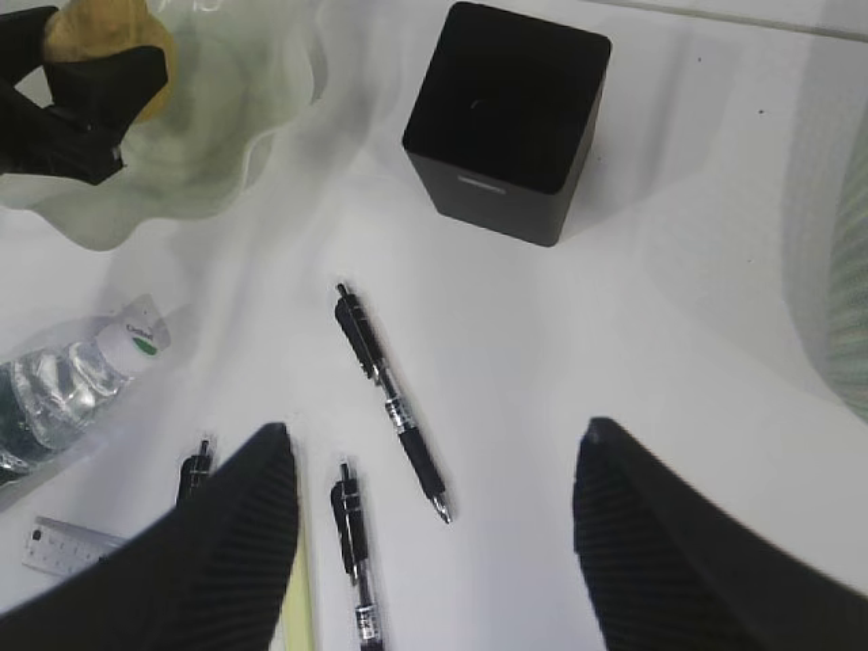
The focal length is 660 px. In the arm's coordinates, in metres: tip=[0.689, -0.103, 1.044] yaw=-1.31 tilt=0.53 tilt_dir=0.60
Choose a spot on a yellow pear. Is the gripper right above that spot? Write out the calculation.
Yellow pear: pixel (88, 30)
Where the gripper would land: (509, 373)
Offset right in the picture ~ -0.179 m
Offset up in the picture ~ 0.159 m
Picture right, in the arm's axes = (cos(yaw), sin(yaw)) = (cos(-1.31), sin(-1.31)) = (0.258, -0.966)
Picture up, in the arm's axes = (-sin(yaw), cos(yaw)) = (0.966, 0.258)
Move = offset right * picture right + offset up * picture up = -0.179 * (0.258, -0.966) + 0.159 * (0.966, 0.258) = (0.107, 0.214) m
New position = tip + move = (0.689, -0.103) + (0.107, 0.214) = (0.796, 0.111) m
Length of the move = sqrt(0.107**2 + 0.214**2) = 0.239 m
Lined up (within 0.02 m)? 0.239 >= 0.02, so no
